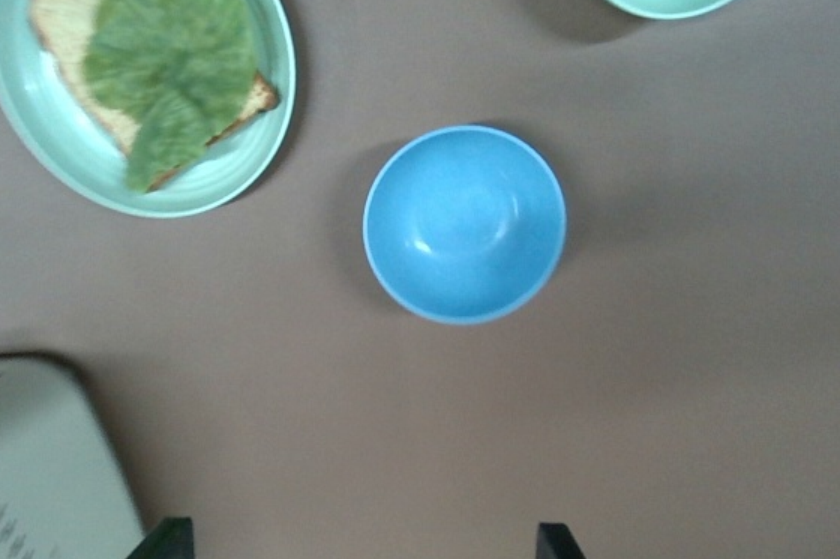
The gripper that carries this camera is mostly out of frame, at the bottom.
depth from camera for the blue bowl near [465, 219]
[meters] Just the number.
0.429
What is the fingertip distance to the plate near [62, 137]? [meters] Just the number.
0.384
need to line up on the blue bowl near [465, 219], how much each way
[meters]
0.057 right / 0.123 up
